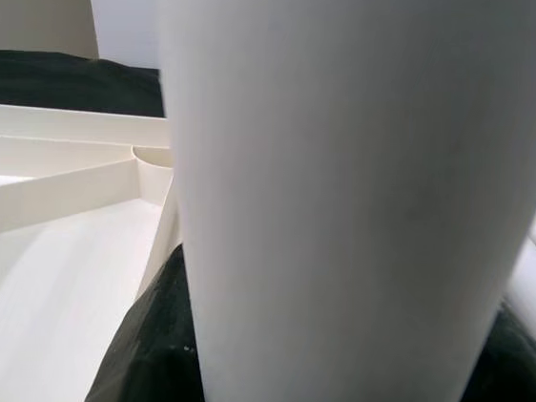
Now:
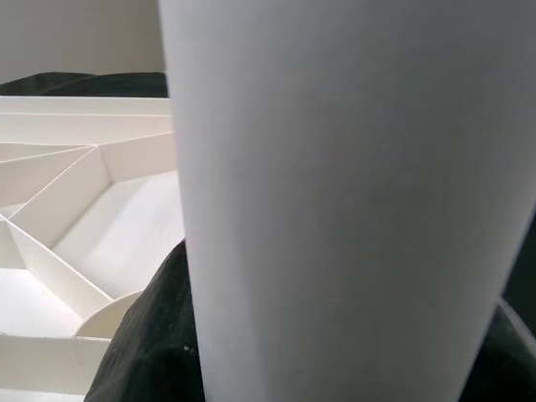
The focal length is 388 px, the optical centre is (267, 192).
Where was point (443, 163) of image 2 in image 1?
out of view
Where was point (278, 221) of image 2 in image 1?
out of view
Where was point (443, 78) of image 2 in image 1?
out of view
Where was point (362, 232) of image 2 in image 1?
out of view
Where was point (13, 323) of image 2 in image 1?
out of view
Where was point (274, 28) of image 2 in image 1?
out of view
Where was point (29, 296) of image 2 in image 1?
out of view
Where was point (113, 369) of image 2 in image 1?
on the gripper
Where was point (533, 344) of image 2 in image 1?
on the gripper
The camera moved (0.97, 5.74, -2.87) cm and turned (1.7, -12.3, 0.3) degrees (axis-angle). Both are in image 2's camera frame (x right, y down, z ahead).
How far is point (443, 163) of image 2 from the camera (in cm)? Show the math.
Match in image 1: out of view, so can't triangulate
Depth: about 4.5 cm
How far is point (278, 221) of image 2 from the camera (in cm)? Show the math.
Match in image 1: out of view, so can't triangulate
Depth: about 5.0 cm
